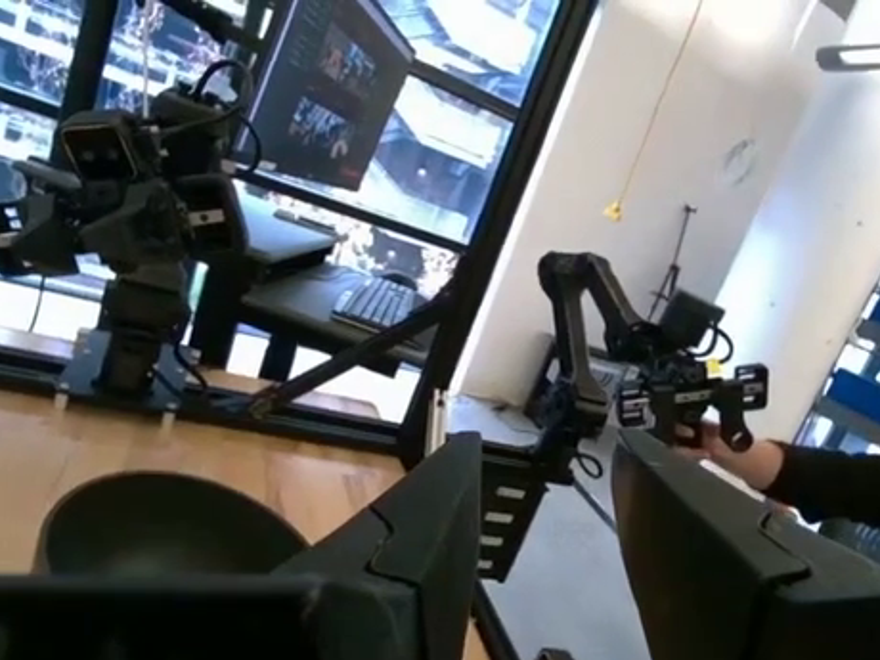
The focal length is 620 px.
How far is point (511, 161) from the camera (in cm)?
79.4
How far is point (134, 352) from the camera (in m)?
0.709
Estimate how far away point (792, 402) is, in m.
3.672
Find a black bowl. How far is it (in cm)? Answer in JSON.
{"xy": [148, 523], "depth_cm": 36.7}
